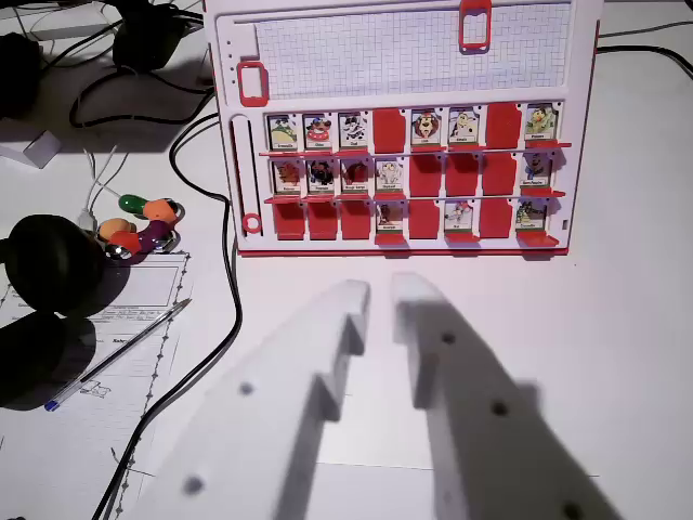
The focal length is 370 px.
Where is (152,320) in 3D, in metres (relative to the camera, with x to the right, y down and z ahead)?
(-0.181, 0.069, 0.348)

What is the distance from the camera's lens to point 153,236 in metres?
0.37

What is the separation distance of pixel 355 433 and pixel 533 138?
280 millimetres

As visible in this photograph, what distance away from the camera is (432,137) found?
324mm

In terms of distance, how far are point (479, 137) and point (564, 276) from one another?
0.486 ft

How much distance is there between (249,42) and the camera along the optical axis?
1.019 ft

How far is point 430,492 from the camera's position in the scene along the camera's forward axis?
26.9 cm

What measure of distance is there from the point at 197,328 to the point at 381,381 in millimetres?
171

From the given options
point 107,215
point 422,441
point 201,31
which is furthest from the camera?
point 201,31

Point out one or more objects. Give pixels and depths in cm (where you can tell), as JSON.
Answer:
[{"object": "pen", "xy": [116, 355], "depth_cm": 33.5}, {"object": "black cable", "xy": [236, 315]}]

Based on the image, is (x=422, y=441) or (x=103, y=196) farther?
(x=103, y=196)

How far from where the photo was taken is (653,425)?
27.7cm

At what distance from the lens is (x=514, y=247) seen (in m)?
0.34

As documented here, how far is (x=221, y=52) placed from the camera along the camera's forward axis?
314 millimetres

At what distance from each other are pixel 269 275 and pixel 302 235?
0.05 m

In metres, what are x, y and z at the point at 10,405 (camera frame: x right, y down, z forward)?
(-0.293, 0.139, 0.320)

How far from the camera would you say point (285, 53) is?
312 mm

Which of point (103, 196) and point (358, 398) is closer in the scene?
point (358, 398)
